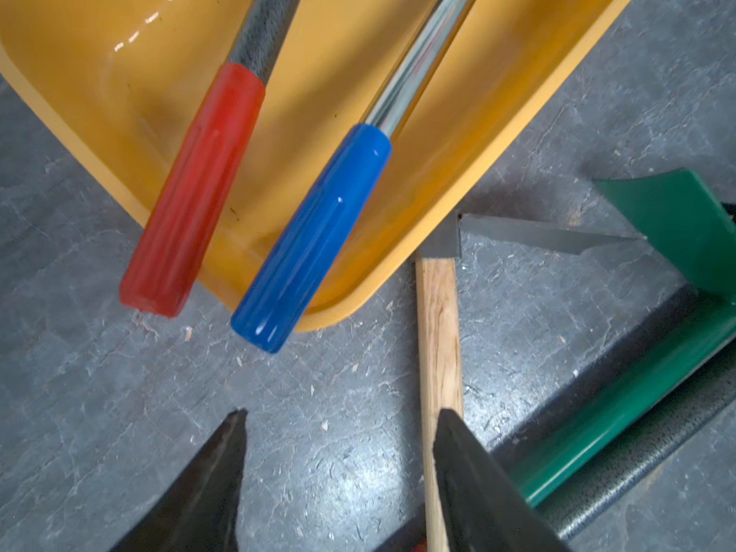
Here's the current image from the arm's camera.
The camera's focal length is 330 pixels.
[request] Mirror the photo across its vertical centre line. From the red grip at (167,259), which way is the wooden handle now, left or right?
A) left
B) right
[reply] A
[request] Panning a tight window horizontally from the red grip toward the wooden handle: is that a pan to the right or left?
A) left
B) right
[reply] B
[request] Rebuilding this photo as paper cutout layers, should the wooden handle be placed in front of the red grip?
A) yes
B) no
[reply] B
